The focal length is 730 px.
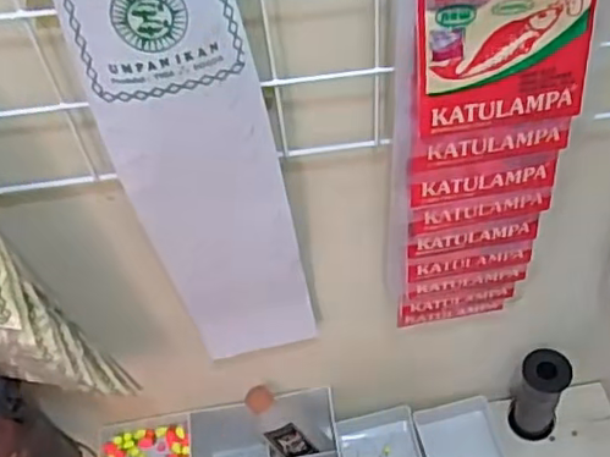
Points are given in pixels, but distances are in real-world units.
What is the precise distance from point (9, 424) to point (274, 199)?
0.29 metres

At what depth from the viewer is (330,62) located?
0.43 metres

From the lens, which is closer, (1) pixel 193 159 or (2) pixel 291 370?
(1) pixel 193 159

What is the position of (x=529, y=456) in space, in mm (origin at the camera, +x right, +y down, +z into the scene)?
(240, 244, 744)

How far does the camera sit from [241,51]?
396 mm

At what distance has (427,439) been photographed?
2.466 feet

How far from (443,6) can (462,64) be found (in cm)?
3.5

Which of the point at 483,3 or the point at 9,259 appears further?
the point at 9,259

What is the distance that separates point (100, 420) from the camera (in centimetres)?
73.4

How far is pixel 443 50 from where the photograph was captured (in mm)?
394

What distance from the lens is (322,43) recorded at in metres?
0.42

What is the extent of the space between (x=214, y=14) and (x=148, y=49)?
3.7 cm

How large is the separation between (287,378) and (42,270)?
0.814 ft

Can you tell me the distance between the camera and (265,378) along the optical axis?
27.68 inches

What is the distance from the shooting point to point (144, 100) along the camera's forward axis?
402 mm

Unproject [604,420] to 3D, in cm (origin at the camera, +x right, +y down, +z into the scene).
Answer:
(33.1, 21.3, 76.3)

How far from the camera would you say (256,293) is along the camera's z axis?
1.848 feet

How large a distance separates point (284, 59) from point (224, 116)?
49 millimetres

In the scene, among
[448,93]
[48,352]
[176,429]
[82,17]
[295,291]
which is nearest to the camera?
[82,17]

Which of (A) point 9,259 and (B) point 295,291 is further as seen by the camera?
(B) point 295,291

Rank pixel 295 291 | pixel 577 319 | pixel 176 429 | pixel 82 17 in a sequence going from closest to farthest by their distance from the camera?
pixel 82 17, pixel 295 291, pixel 577 319, pixel 176 429

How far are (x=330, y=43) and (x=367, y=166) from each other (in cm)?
10.1

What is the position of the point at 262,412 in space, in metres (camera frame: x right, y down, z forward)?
(-0.041, 0.181, 0.711)
